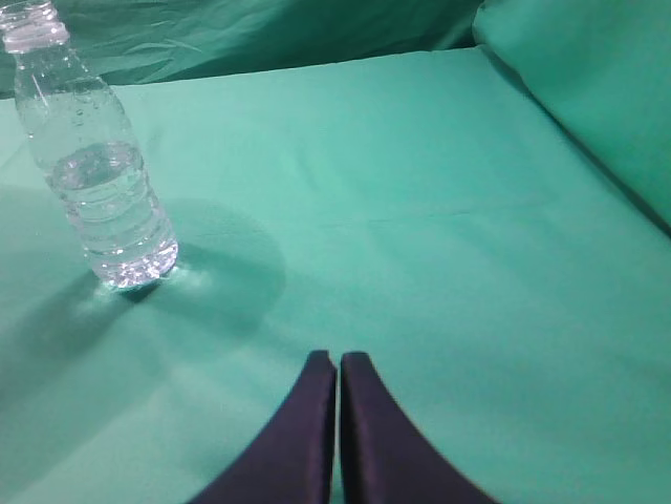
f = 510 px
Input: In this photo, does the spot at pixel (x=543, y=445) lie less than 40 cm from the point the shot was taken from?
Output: Yes.
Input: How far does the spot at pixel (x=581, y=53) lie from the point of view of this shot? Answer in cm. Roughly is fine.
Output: 40 cm.
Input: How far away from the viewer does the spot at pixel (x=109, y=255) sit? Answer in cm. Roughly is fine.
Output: 32 cm.
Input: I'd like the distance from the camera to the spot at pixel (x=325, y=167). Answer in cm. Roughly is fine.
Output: 44 cm.
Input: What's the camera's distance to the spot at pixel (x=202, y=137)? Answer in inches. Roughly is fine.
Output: 21 in.
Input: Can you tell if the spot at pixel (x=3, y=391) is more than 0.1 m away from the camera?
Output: Yes.
